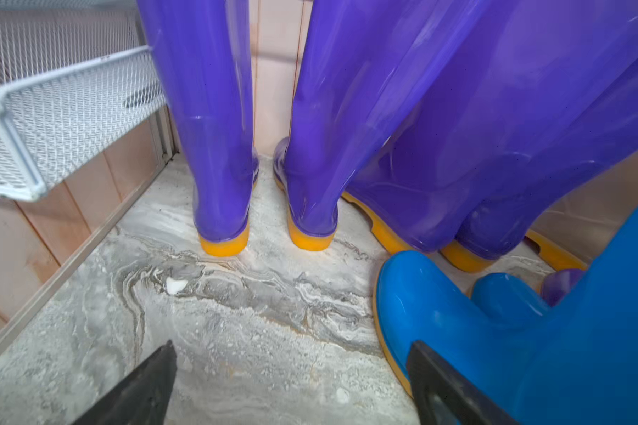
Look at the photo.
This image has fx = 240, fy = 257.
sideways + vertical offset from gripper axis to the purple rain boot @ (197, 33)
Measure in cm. 5.2 centimetres to the left and 11.4 centimetres up.
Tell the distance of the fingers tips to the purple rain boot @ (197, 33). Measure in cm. About 15.9 centimetres.
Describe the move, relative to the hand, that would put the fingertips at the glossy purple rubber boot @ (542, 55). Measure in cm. 17.6 centimetres to the right, 10.8 centimetres up and 13.4 centimetres forward.
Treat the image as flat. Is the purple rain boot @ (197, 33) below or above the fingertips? Above.
